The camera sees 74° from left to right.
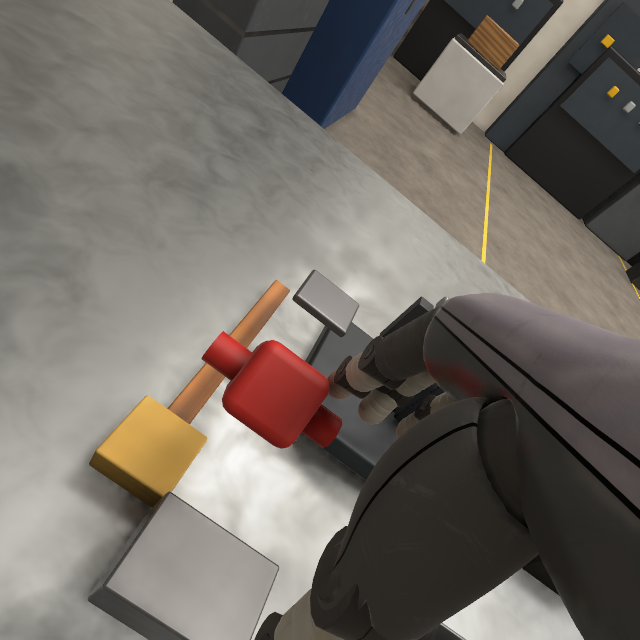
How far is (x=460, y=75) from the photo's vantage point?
16.378 ft

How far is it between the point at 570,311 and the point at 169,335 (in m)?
4.170

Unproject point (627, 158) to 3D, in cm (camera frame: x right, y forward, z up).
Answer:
(429.4, 589.8, 225.5)

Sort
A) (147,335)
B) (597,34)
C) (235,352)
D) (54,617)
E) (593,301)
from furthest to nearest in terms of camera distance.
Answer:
(597,34) → (593,301) → (147,335) → (54,617) → (235,352)

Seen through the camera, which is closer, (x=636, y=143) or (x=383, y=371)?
(x=383, y=371)

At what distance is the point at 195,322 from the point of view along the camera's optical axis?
421mm

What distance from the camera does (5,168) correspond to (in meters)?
0.406

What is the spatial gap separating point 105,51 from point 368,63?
9.101ft

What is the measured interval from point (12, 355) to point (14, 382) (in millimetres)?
23

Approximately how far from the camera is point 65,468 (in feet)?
0.951

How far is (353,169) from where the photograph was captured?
0.851 meters

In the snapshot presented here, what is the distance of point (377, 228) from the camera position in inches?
29.75

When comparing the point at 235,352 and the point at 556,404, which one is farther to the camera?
the point at 235,352

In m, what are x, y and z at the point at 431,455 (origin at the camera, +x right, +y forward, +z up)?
(0.020, 0.075, -0.024)

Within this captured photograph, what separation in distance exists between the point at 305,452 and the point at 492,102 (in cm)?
737.6

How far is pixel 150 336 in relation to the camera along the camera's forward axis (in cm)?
38.4

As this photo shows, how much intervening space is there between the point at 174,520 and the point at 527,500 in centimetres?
25.3

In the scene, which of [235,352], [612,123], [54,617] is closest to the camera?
[235,352]

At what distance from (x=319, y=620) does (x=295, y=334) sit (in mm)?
403

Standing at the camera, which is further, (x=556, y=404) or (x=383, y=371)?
(x=383, y=371)

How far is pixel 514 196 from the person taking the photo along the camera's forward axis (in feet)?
17.121

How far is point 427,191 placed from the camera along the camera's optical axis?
3.618 metres

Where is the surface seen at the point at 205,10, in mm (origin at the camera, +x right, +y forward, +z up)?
(-492, 1814, 1329)
